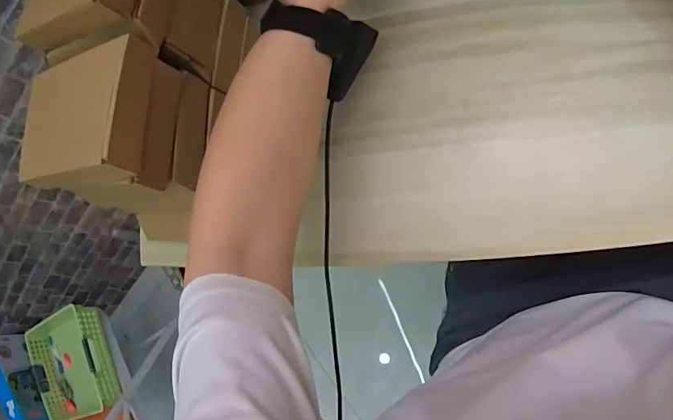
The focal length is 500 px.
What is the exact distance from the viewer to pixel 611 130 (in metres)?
0.363

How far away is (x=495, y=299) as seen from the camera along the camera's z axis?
21.04 inches

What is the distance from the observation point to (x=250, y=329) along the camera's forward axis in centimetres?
29.5

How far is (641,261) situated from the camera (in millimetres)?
442

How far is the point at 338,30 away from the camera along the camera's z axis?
0.365 m

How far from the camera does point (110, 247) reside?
4.520 feet

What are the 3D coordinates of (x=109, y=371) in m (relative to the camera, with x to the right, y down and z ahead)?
(-0.549, 0.367, 1.029)

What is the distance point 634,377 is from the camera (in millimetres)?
277

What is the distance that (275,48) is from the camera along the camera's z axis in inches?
13.48

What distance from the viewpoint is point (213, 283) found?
318mm
